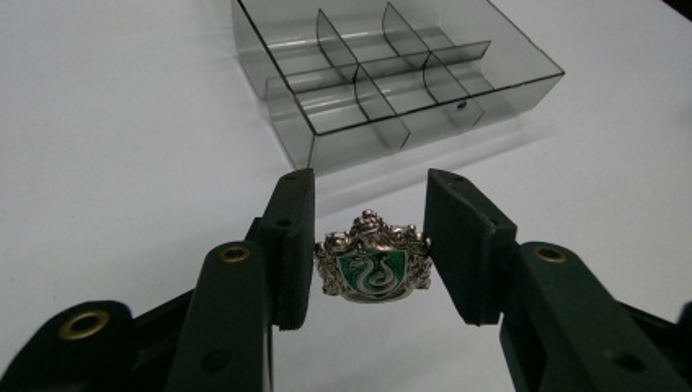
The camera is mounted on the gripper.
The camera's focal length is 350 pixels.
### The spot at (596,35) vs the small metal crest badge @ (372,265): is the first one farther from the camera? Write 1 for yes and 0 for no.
1

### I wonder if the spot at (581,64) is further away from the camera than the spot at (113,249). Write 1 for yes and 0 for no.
1

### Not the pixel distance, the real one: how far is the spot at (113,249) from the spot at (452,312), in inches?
6.4 inches

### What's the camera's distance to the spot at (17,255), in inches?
5.9 inches

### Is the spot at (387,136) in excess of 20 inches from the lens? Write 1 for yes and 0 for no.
0

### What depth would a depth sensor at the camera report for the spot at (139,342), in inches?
2.5 inches

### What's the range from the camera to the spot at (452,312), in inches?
6.9 inches

